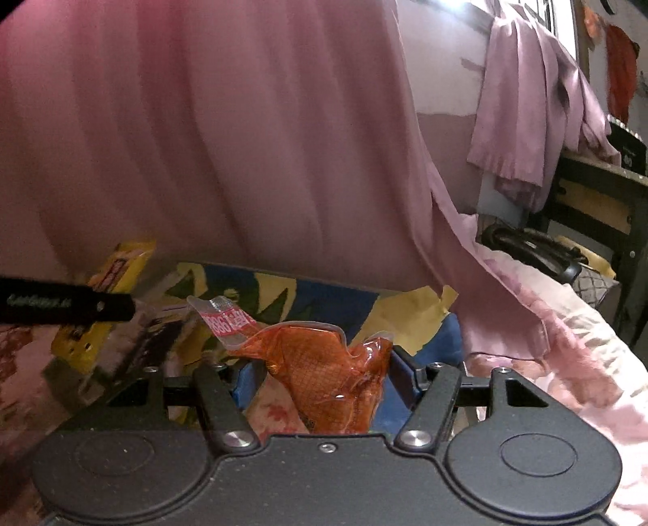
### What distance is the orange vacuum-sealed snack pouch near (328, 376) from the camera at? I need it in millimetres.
About 116 millimetres from the camera.

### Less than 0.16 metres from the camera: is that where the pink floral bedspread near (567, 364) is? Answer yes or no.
No

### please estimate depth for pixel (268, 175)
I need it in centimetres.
Estimated at 33.5 centimetres.

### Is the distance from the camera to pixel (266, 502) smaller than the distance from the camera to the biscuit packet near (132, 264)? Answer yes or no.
Yes

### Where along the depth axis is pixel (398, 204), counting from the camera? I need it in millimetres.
That's 347 millimetres.

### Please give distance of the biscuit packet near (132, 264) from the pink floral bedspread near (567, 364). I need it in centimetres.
Straight line: 40.9 centimetres.

